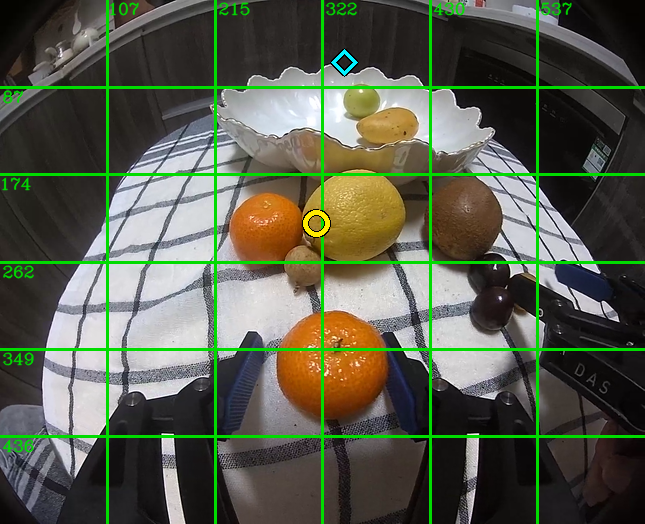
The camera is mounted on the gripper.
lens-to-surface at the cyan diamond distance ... 55.1 centimeters
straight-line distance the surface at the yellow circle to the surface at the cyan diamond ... 75.3 centimeters
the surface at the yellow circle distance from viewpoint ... 12.7 centimeters
